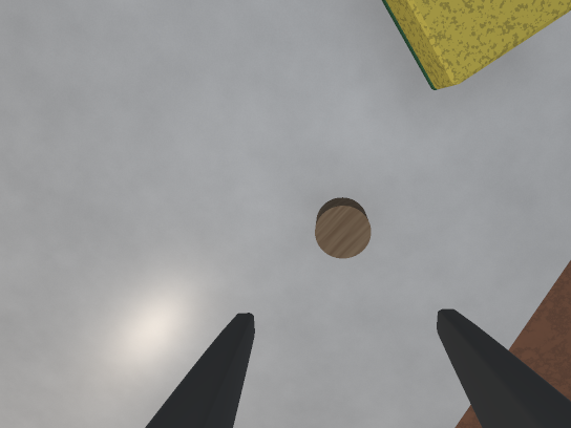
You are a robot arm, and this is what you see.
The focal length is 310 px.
The lateral and vertical move bringing the gripper in line with the spot at column 159, row 375 is 144 mm left and 132 mm down.
Lining the jaws up with the sponge at column 465, row 1 requires a translation of 63 mm right and 134 mm up.
Comparing the spot at column 352, row 172 with the cylinder at column 342, row 228, the fingertips are nearer to the cylinder at column 342, row 228.
Aiming the end effector at the spot at column 146, row 121 requires, in the camera image, a move up.
